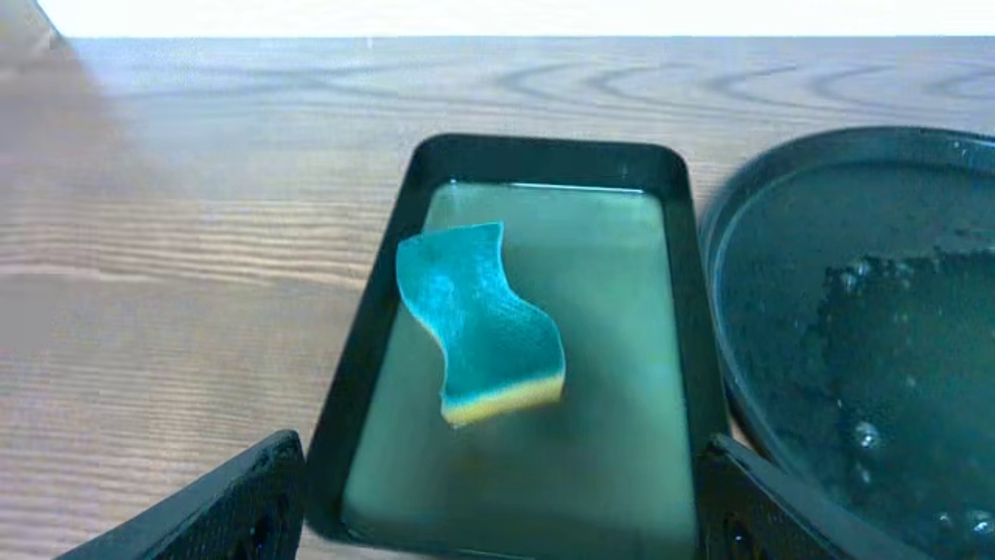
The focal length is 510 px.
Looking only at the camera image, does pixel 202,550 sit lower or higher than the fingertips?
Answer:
Lower.
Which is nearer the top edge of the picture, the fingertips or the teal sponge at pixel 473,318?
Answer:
The teal sponge at pixel 473,318.
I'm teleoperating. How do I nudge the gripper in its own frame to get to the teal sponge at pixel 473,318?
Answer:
Left by 15 mm, down by 66 mm, forward by 167 mm.
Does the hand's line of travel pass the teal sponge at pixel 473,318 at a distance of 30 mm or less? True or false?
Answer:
False.
